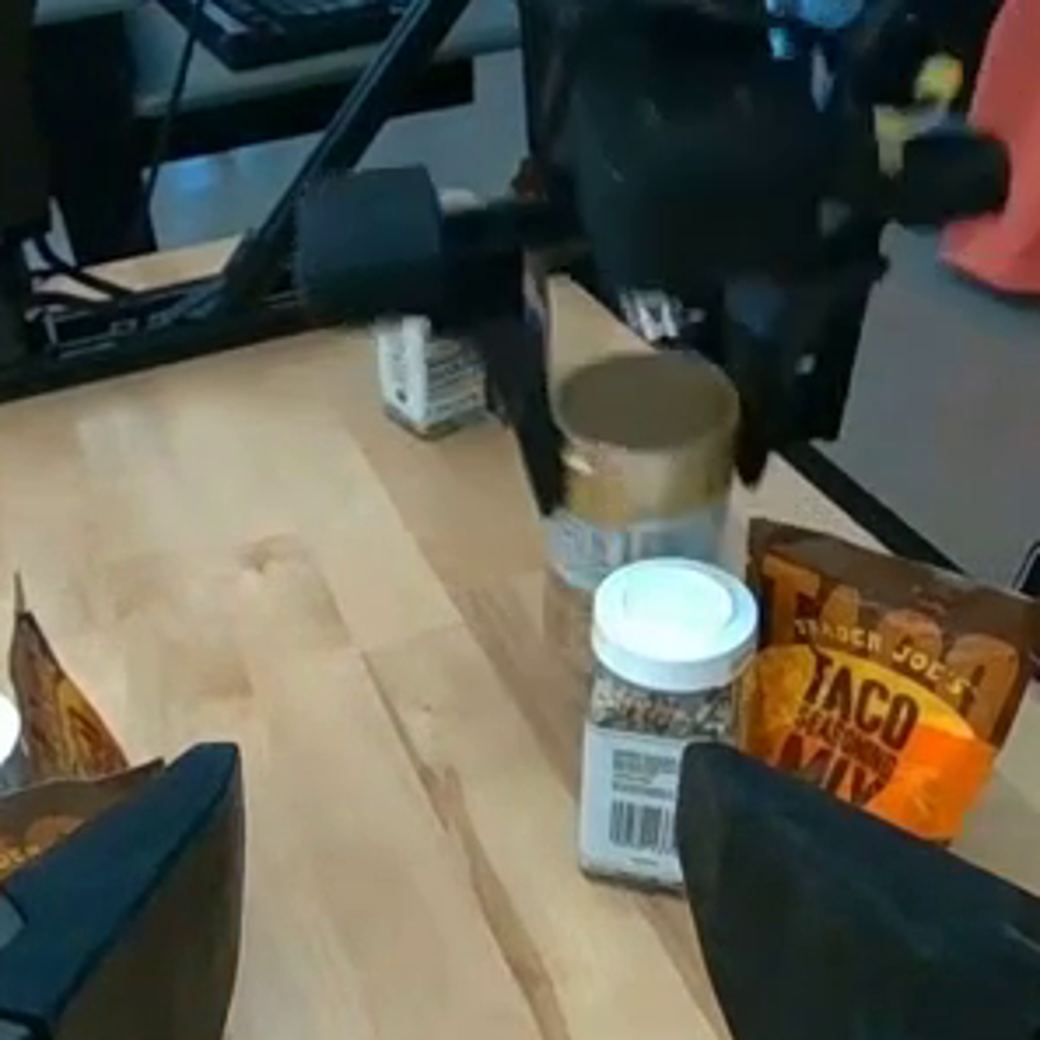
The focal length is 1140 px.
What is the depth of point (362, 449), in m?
0.60
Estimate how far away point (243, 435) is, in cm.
62.3
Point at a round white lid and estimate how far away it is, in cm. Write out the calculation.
Pixel: (677, 614)
Edges: (593, 625), (754, 625)
Apparent size = 754 − 593 = 161 px
True size ≈ 4.3 cm
Depth = focal length × true size ÷ apparent size = 1140 × 4.3 ÷ 161 = 30.4 cm
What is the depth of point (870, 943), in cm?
7.3
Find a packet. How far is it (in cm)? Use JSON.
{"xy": [894, 642], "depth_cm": 30.3}
